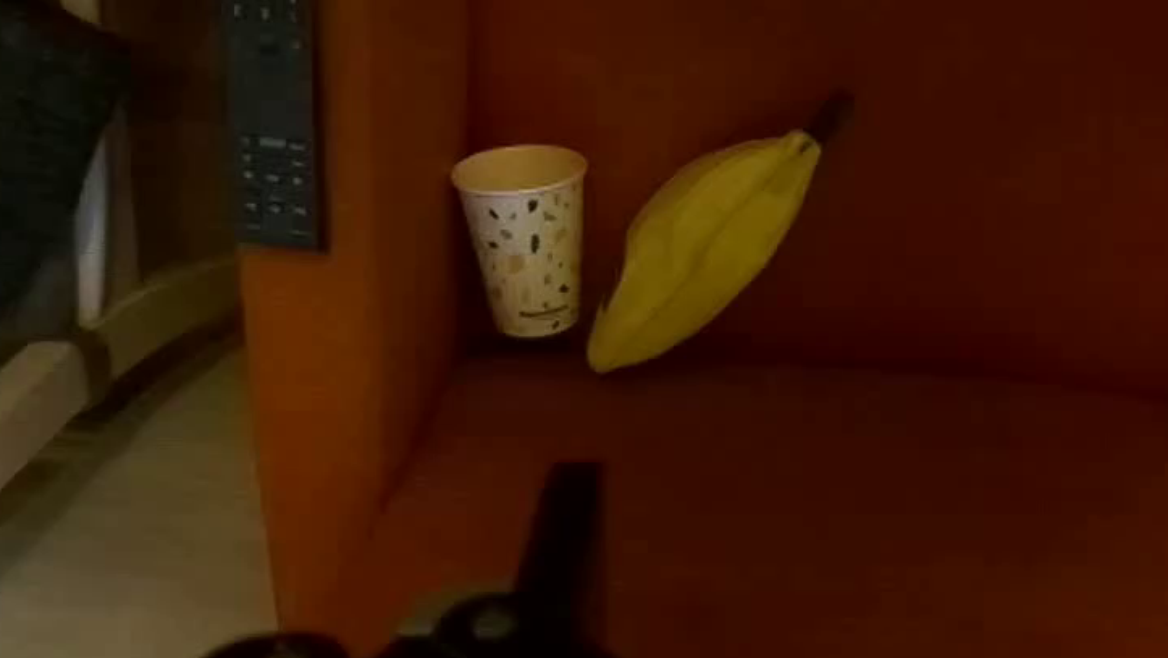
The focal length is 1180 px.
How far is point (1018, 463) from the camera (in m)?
0.785
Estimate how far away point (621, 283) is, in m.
0.798
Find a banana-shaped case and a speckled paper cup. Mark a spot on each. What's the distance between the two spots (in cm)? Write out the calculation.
Banana-shaped case: at (705, 253), depth ≈ 77.1 cm
Speckled paper cup: at (529, 248), depth ≈ 77.1 cm
Difference across the image ≈ 11.5 cm
Depth difference = 77.1 - 77.1 = 0.0 cm
Straight-line distance = √(difference across the image² + depth difference²) = √(11.5² + 0.0²) = 11.5 cm
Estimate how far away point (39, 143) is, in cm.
77.7
